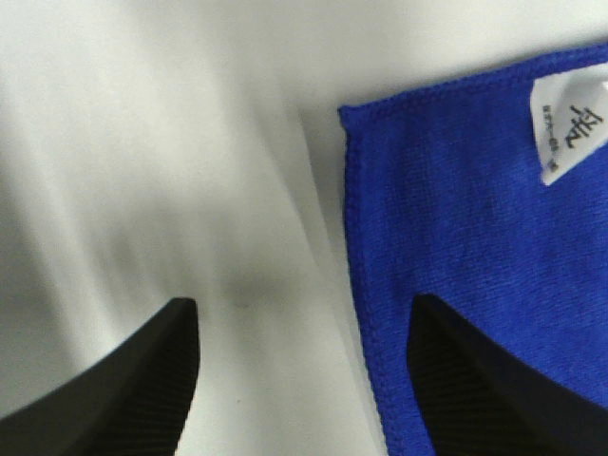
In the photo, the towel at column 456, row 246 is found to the right of the gripper.
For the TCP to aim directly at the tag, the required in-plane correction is 7.3 cm to the right and 4.7 cm up.
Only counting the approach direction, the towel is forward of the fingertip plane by 2.7 cm.
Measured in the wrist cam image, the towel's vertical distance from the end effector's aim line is 1.1 cm up.
